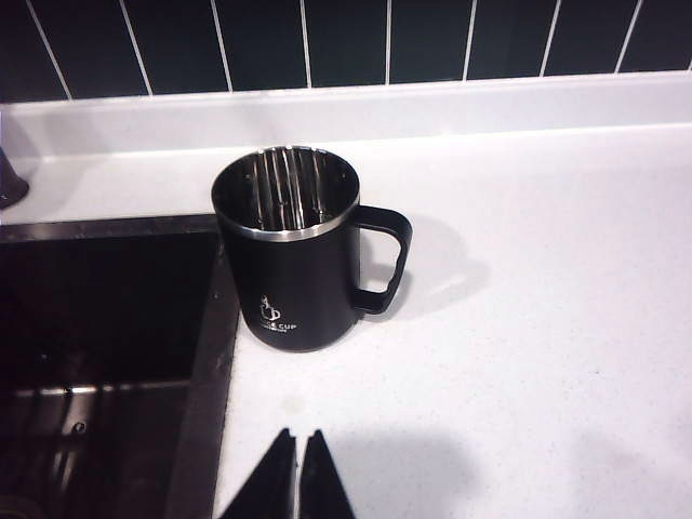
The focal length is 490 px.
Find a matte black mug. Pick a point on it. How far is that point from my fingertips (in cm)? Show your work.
Where the fingertips would meet: pixel (306, 449), depth ≈ 9.6 cm
Matte black mug: pixel (292, 216), depth ≈ 33.3 cm
Forward = object depth − fingertip depth = 33.3 − 9.6 = 23.7 cm
Right of the fingertips ≈ -3.2 cm
Down from the fingertips ≈ -6.5 cm
Total distance = √(forward² + right² + down²) = √(23.7² + (-3.2)² + (-6.5)²) = 24.8 cm
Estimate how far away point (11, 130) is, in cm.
48.1
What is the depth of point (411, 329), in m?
0.341
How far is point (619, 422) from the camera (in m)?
0.289
